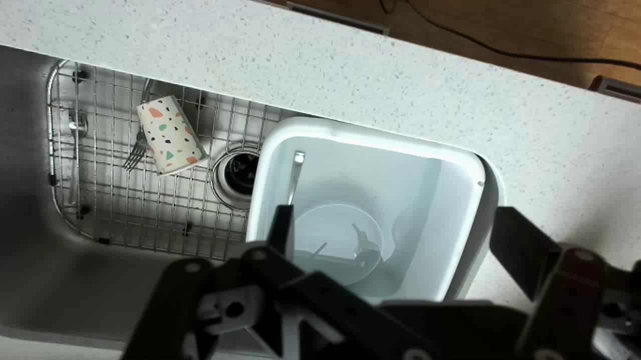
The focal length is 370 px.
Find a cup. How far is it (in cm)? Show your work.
Position in the image: (171, 135)
Edge pixels: (152, 100), (186, 169)
Size in the image = √((186 − 152)² + (169 − 100)²) = 77 px
Physical size ≈ 11.3 cm
Depth = focal length × physical size / size in the image = 370 × 11.3 / 77 = 54.3 cm
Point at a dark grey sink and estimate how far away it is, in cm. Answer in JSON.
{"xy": [29, 209], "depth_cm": 62.4}
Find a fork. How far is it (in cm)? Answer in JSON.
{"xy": [135, 152], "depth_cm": 64.9}
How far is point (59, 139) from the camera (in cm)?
63.2
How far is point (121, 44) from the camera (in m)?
0.373
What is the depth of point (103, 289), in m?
0.638
